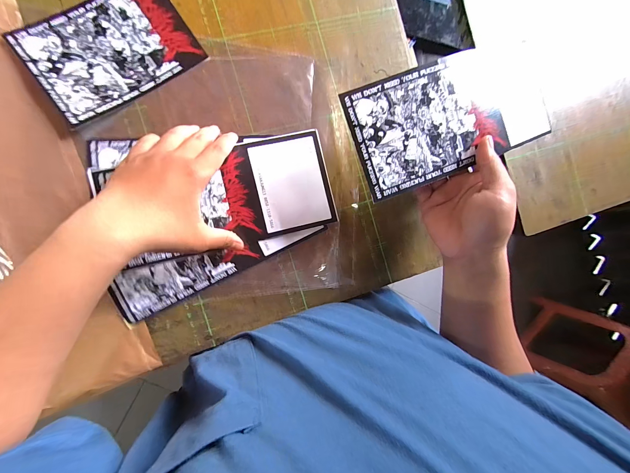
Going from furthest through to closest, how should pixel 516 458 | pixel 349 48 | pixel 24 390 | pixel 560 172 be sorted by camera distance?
pixel 560 172, pixel 349 48, pixel 24 390, pixel 516 458

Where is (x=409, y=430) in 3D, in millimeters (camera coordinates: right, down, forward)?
(52, 106, 147)

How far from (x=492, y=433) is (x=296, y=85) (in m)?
0.332

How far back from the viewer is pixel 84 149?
264 millimetres

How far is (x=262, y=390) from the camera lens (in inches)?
7.29

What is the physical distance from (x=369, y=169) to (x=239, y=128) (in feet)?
0.481

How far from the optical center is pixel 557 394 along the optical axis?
0.232 meters

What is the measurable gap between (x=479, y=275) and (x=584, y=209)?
251mm

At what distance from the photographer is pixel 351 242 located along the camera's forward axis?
0.303 meters

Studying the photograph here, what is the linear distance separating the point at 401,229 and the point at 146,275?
27.9 centimetres

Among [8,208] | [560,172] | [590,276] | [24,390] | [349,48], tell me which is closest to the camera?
[24,390]

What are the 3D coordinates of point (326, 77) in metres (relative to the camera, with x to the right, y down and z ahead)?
(0.013, -0.178, 0.302)

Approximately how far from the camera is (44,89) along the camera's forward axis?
24.9 centimetres

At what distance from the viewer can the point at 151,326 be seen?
0.272 m

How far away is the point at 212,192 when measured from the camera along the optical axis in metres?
0.279

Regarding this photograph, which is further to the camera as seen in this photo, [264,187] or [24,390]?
[264,187]

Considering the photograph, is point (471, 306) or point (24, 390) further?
point (471, 306)

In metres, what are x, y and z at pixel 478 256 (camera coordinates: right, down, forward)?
(0.146, 0.018, 0.241)

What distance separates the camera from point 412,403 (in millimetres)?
162

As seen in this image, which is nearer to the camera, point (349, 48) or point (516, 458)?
point (516, 458)

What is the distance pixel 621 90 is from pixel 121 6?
2.136 feet

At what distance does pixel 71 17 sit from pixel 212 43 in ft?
0.427

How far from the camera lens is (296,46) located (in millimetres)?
297
